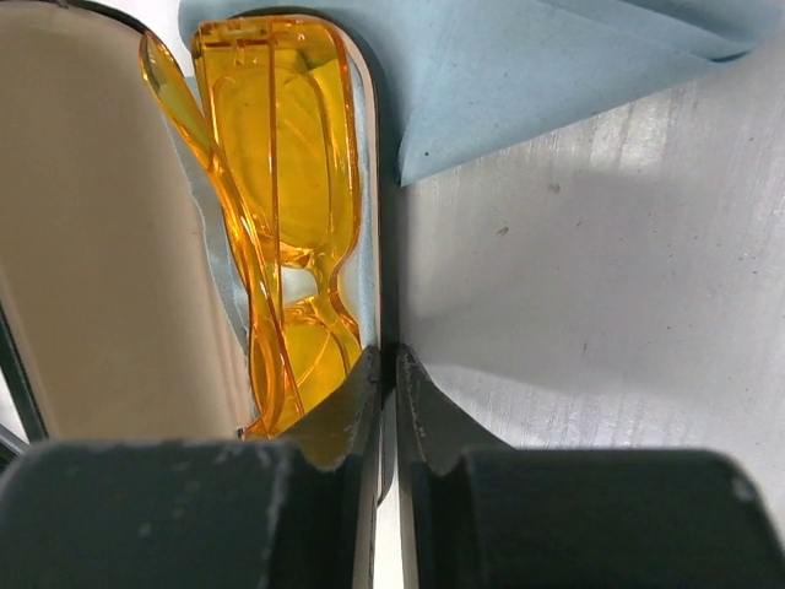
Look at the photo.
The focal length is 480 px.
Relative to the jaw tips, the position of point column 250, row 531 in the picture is lower.
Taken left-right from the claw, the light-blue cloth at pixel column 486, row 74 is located 1 inch right.
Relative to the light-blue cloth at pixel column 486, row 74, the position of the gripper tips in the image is lower.
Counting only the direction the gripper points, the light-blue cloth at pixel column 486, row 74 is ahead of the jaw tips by 1 inch.
